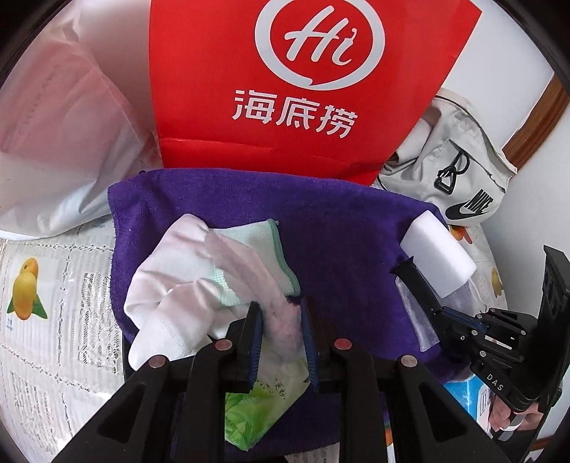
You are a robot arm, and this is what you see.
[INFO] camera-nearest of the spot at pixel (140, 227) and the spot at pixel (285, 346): spot at pixel (285, 346)
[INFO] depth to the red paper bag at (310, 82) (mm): 119
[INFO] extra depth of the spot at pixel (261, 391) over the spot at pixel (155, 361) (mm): 36
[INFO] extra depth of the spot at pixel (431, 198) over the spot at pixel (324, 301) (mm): 59
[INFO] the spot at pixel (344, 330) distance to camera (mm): 167
